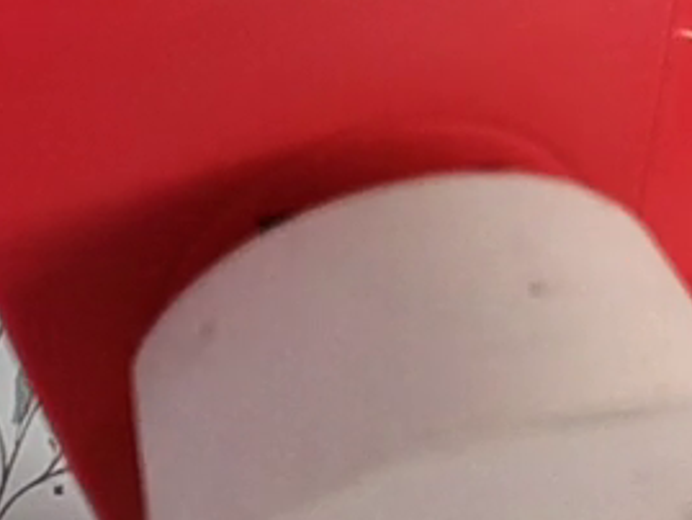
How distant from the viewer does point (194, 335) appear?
1.89 inches

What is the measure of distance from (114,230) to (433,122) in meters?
0.02

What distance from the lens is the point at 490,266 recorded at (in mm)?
43

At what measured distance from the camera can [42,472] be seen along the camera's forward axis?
0.30 metres

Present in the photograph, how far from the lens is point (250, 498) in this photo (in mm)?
41

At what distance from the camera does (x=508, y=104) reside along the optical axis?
4.9cm

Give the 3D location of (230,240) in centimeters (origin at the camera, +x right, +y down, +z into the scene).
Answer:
(-0.7, -0.1, 5.0)

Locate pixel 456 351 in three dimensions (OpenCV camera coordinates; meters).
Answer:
(0.005, 0.004, 0.040)

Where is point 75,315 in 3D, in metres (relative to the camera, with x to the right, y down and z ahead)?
(-0.016, 0.003, 0.051)

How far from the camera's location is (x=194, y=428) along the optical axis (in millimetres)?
45

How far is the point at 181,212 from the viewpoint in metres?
0.05

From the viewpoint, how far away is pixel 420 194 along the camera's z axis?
0.154 ft

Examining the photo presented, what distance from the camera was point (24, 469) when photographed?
29.5 cm
